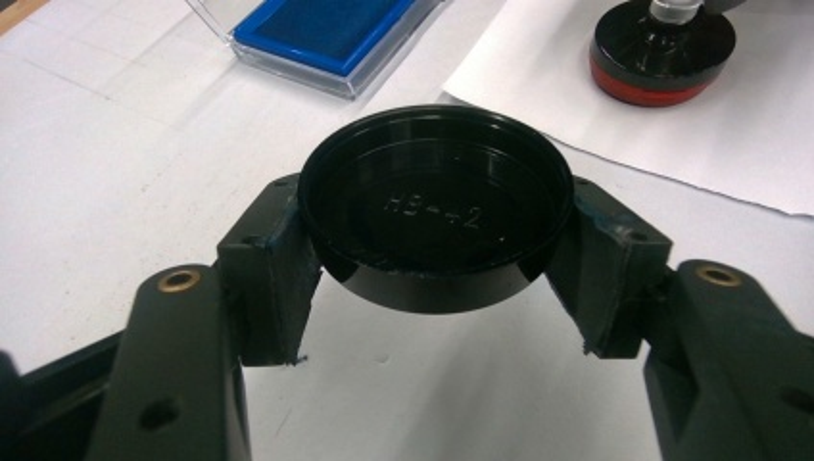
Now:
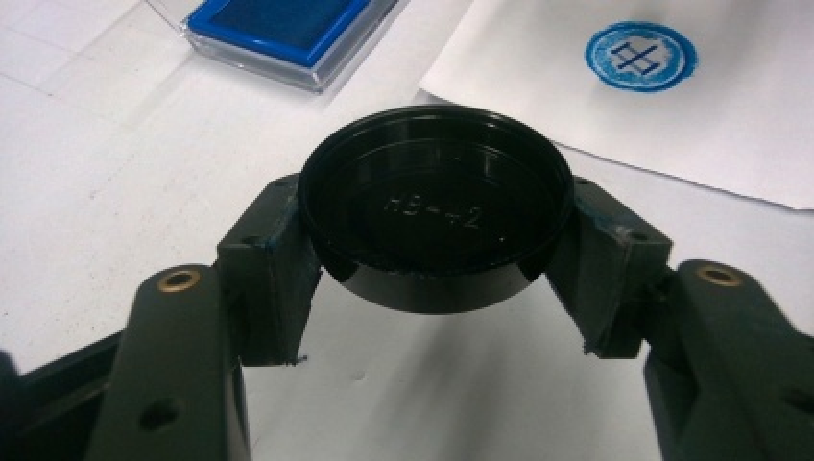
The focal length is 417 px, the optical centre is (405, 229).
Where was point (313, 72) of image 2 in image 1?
[348, 81]
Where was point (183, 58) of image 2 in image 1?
[227, 66]
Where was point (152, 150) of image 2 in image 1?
[198, 149]
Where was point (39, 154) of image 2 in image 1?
[97, 151]
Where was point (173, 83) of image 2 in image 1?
[218, 89]
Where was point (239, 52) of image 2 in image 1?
[279, 61]
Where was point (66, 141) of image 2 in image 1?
[121, 140]
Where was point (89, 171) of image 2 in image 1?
[141, 167]
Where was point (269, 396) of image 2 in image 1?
[302, 373]
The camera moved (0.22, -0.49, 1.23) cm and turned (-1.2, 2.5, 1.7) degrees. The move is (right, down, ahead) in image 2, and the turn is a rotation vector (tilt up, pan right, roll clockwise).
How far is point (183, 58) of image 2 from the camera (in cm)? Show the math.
Same point in image 1: (227, 66)
Lens distortion: small
Corrected for the turn = (227, 66) rotated by (1.2, -2.5, -1.7) degrees = (198, 58)
Parallax in x = 198 − 183 = 15 px
Pixels from centre = 198 − 405 = -207 px
Depth = (focal length × move right − pixels from centre × move ahead) / parallax = (417 × 0.22 − (-207) × 1.23) / 15 = (91.74 − (-254.61)) / 15 = 346.35 / 15 = 23.1 cm
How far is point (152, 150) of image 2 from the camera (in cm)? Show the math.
Same point in image 1: (198, 149)
Lens distortion: small
Corrected for the turn = (198, 149) rotated by (1.2, -2.5, -1.7) degrees = (171, 145)
Parallax in x = 171 − 152 = 19 px
Pixels from centre = 171 − 405 = -234 px
Depth = (focal length × move right − pixels from centre × move ahead) / parallax = (417 × 0.22 − (-234) × 1.23) / 19 = (91.74 − (-287.82)) / 19 = 379.56 / 19 = 20.0 cm
